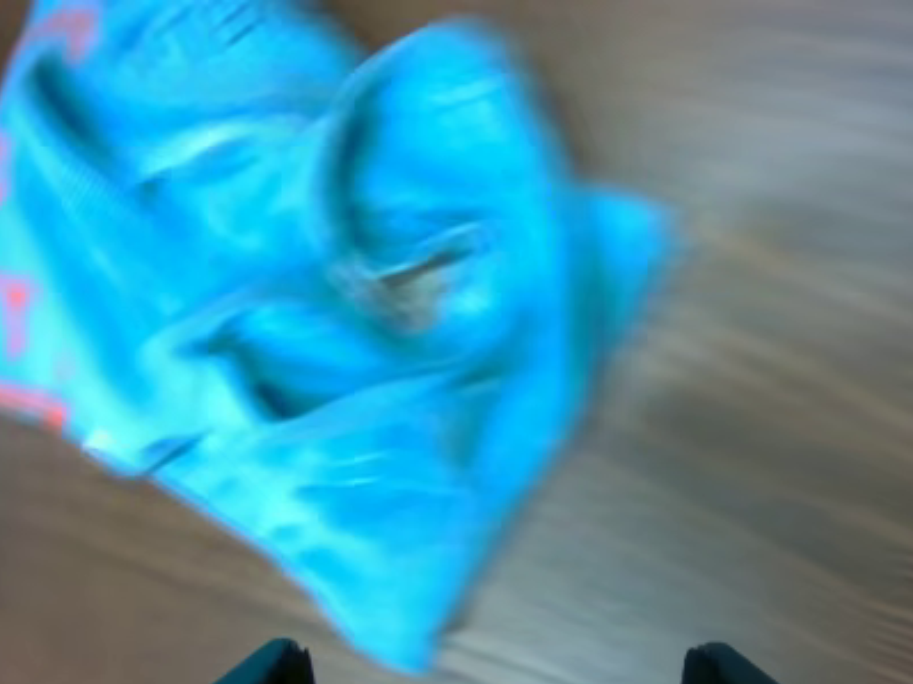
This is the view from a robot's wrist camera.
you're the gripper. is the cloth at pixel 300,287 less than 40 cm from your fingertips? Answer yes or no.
yes
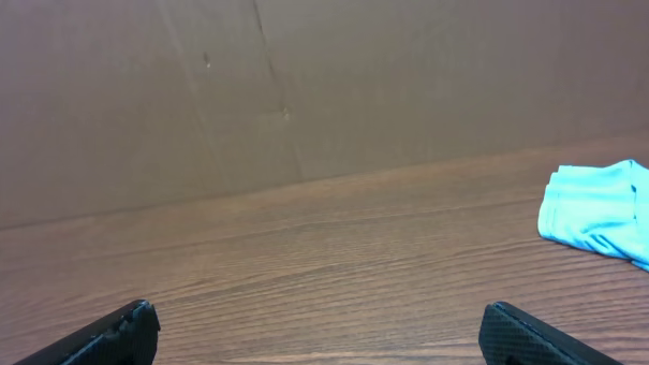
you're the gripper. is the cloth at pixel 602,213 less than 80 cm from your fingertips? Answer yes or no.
yes
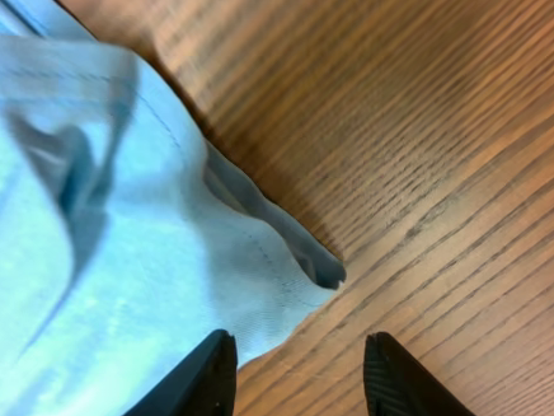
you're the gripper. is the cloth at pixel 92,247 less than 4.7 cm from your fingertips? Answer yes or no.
no
